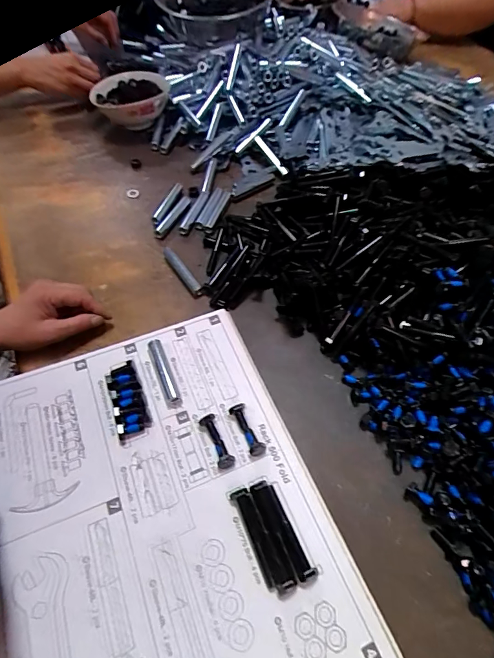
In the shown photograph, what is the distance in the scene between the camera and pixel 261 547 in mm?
333

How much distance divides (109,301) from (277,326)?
22.8 cm

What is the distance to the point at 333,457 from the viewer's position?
1.361 feet

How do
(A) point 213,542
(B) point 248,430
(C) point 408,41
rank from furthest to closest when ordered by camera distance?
(C) point 408,41
(B) point 248,430
(A) point 213,542

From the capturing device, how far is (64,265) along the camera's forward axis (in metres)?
0.551

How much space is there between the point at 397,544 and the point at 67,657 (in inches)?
11.60

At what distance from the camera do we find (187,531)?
0.341 metres

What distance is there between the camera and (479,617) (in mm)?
345

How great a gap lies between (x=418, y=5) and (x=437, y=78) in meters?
0.447

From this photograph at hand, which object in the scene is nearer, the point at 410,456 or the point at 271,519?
the point at 271,519

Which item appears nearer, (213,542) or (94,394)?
(213,542)

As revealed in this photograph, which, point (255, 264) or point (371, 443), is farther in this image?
point (255, 264)

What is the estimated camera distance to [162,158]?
26.84 inches

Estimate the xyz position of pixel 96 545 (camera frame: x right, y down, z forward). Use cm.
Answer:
(-13.0, 18.7, 33.2)

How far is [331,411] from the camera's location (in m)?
0.445

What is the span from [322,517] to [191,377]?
7.56 inches

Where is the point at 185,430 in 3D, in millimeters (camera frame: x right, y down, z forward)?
(-62, 103, 392)

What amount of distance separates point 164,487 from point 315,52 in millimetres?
781

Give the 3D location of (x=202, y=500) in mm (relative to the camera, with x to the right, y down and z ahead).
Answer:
(-42, 159, 357)

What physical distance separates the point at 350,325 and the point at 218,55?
0.589 m

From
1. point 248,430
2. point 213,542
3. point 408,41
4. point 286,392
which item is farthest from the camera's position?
point 408,41

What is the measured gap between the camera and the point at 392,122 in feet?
2.302

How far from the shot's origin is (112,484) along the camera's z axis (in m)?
0.361
